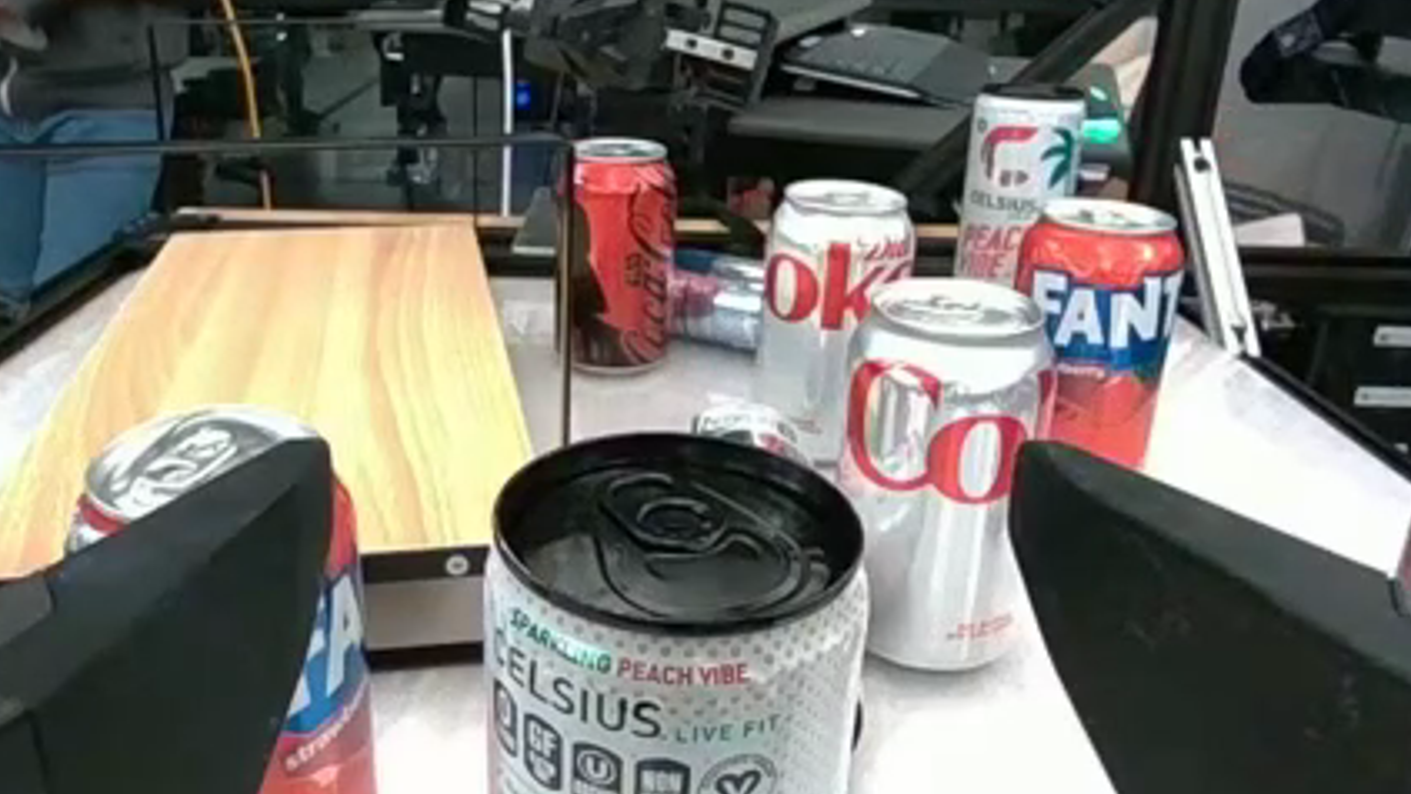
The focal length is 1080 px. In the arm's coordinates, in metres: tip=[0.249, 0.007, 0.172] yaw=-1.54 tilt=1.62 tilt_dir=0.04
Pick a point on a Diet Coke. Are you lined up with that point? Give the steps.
Diet Coke: pixel (952, 361)
Where the gripper would land if lowered vertically: below the picture
Error right in the picture ≈ 0.104 m
Error up in the picture ≈ 0.202 m
Picture right, in the arm's axes = (cos(yaw), sin(yaw)) = (cos(-1.54), sin(-1.54)) = (0.031, -1.000)
Picture up, in the arm's axes = (-sin(yaw), cos(yaw)) = (1.000, 0.031)
Move = error right × picture right + error up × picture up = 0.104 × (0.031, -1.000) + 0.202 × (1.000, 0.031) = (0.205, -0.098) m
New position = tip + move = (0.249, 0.007) + (0.205, -0.098) = (0.454, -0.091) m
Distance to move = √(0.205² + (-0.098)²) = 0.227 m
Lined up (within 0.02 m)? 0.227 ≥ 0.02, so no
